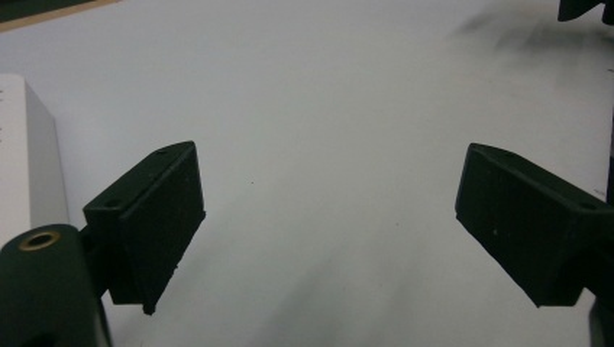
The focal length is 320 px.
> What distance separates the point at [25, 166] from the camera? I need it in mm. Tell me briefly.
About 138 millimeters from the camera.
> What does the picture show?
It shows an open dark gripper above a pale, mostly empty surface, with part of a white object at the left edge.
> The spot at pixel [451, 84] or the spot at pixel [442, 326], farther from camera? Tell me briefly.
The spot at pixel [451, 84] is further.
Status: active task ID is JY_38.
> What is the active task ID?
The active task ID is JY_38.
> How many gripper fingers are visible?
Two gripper fingers are visible.
> Of the two, the spot at pixel [551, 260] and the spot at pixel [361, 219], which one is farther back? Tell me briefly.
My answer is the spot at pixel [361, 219].
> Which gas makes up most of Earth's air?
Nitrogen makes up most of Earth's air.
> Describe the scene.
Two dark gripper fingers are held open over a mostly bare, pale surface. Part of a white object shows at the left edge, and a tan strip runs along the top left. A dark shape is partly visible in the top right corner.
> Can you tell me which is farther away, the spot at pixel [145, 324] or the spot at pixel [419, 81]? Tell me briefly.
It's the spot at pixel [419, 81].
